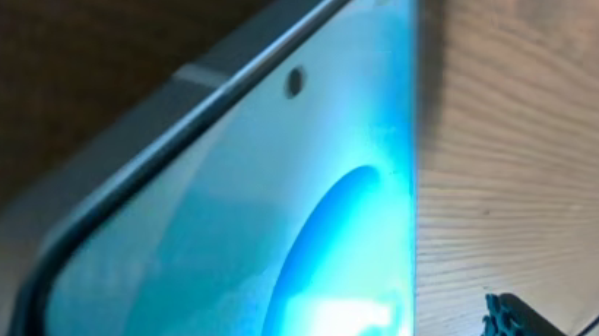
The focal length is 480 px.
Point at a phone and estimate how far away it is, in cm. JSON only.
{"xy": [192, 273], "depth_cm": 5.7}
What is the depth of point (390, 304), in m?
0.110
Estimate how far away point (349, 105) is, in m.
0.071
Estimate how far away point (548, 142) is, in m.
0.157
